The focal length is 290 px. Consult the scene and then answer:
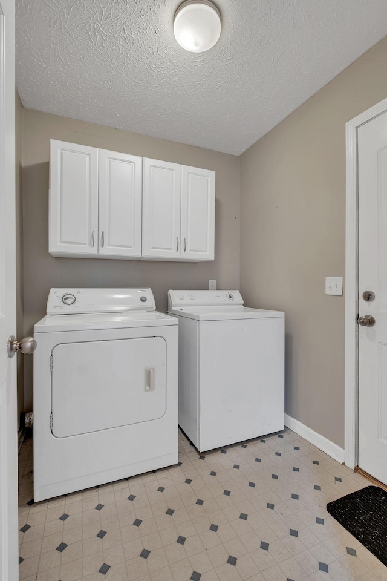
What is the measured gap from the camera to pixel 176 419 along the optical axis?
1.74m

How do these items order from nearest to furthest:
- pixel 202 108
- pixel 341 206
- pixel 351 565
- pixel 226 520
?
1. pixel 351 565
2. pixel 226 520
3. pixel 341 206
4. pixel 202 108

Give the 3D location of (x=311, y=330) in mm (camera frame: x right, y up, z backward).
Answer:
(819, -280, -2006)

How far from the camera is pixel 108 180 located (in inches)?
81.8

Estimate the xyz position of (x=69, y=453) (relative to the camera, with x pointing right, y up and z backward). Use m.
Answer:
(-0.64, -0.85, -1.50)

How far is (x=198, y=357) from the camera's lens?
6.04ft

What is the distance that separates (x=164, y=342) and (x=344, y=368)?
111cm

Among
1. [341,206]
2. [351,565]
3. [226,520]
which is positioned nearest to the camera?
[351,565]

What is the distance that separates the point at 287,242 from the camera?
7.34 ft

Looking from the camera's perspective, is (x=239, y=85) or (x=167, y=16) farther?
(x=239, y=85)

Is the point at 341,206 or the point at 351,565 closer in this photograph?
the point at 351,565

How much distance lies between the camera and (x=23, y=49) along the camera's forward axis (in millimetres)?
1613

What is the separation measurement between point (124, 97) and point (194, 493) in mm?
2515

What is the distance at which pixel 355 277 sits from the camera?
1687 mm

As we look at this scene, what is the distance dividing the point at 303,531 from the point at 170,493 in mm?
661

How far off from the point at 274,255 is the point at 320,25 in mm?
1399

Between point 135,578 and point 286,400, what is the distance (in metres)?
1.51

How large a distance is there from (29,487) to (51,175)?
1864 millimetres

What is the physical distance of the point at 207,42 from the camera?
1.49 metres

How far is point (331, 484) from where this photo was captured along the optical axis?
1571 millimetres

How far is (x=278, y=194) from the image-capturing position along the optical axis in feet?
7.66

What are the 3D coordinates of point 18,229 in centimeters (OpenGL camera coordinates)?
(-124, 43, -204)

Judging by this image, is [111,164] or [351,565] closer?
[351,565]
